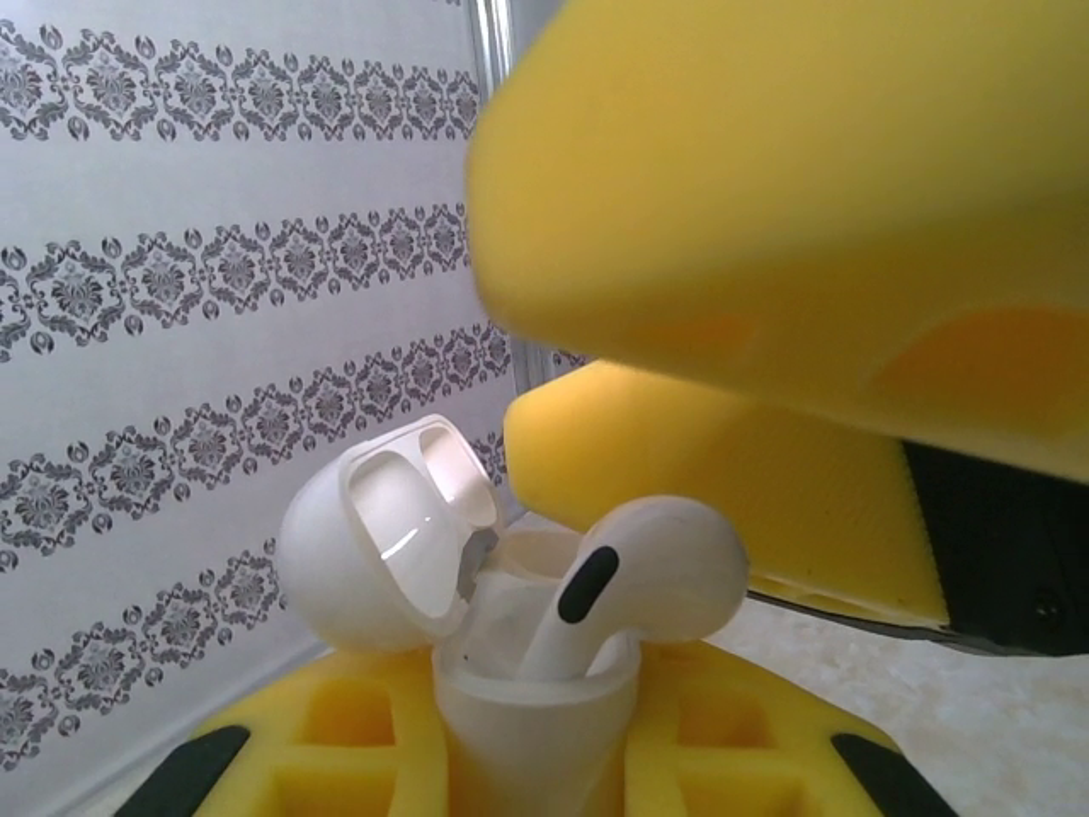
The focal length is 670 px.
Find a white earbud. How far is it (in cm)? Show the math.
Location: (659, 571)
Edges: (547, 607), (740, 546)
Span in pixels = √((740 - 547)² + (607 - 546)²) = 202 px
Physical span ≈ 2.1 cm
Depth = focal length × physical span / span in pixels = 670 × 2.1 / 202 = 7.0 cm
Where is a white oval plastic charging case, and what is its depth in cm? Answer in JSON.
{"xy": [342, 579], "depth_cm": 7.2}
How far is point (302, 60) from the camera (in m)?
0.57
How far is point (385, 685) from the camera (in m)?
0.08
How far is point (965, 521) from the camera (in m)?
0.09
